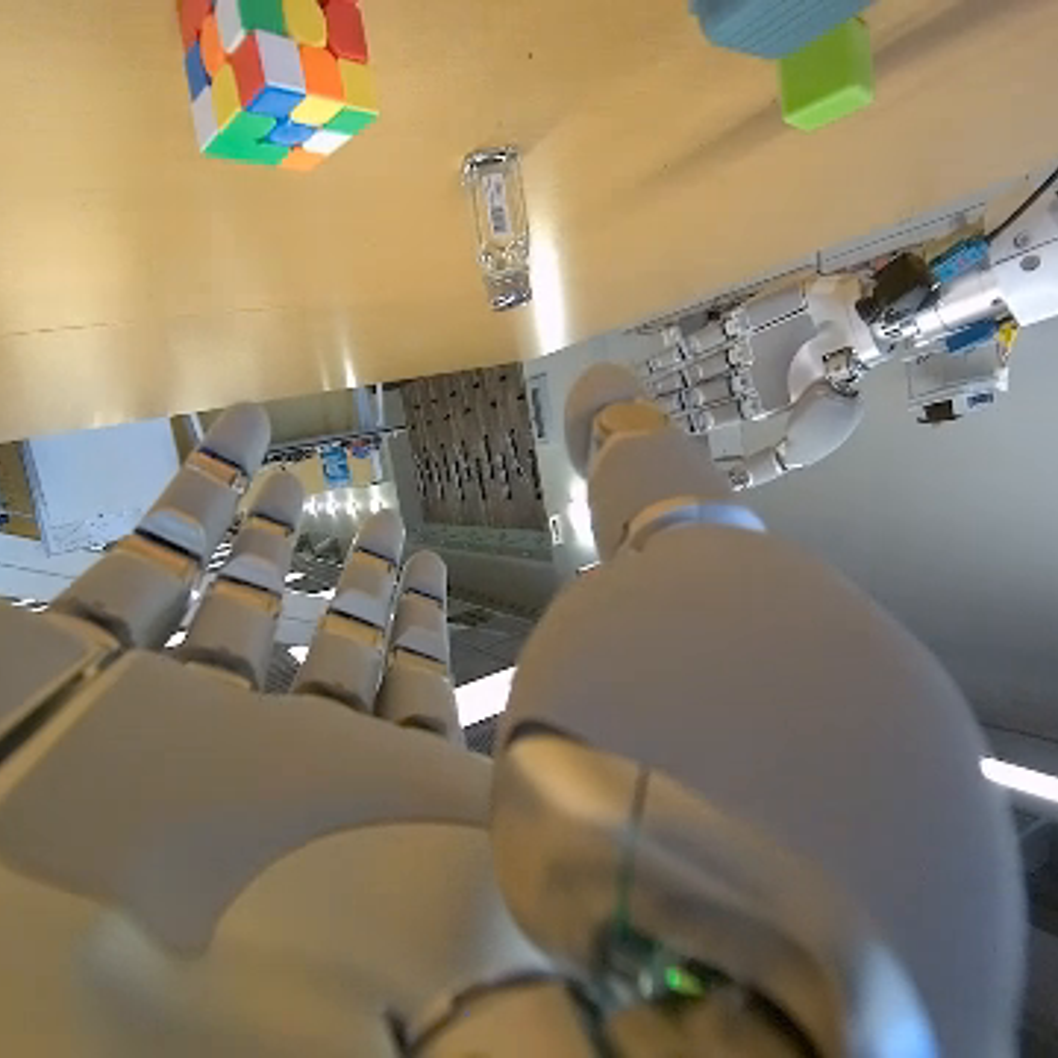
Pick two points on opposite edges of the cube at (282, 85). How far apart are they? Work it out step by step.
Real span: about 7.6 cm
Opposite edges: (189, 85), (374, 85)
Apparent span = 374 - 189 = 185 px
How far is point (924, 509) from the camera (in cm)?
375.6
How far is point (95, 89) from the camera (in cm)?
31.7
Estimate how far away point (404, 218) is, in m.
0.571
